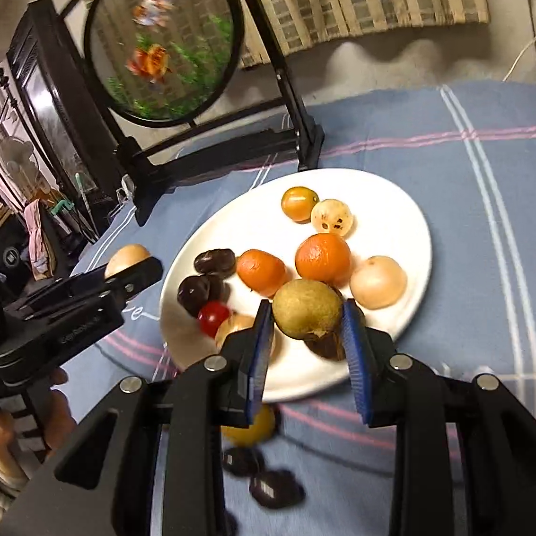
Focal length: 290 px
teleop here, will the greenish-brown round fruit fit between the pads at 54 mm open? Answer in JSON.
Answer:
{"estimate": true}
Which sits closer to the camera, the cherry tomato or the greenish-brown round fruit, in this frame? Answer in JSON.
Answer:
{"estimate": "greenish-brown round fruit"}
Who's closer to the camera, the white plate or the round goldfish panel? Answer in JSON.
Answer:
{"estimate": "white plate"}
